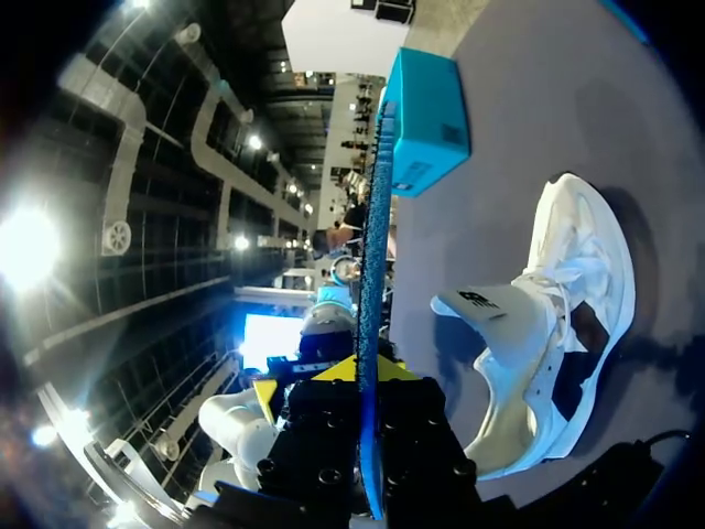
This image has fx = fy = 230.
Q: Find the distance between the point at <288, 328> and the camera.
A: About 187cm.
Q: What's the depth to the point at <260, 155>?
A: About 699cm.
Q: How far away from the viewer does the point at <440, 174> sit?
A: About 50cm.
Q: which one is more distant the point at <365, 381> or the point at <489, 230>
A: The point at <489, 230>.
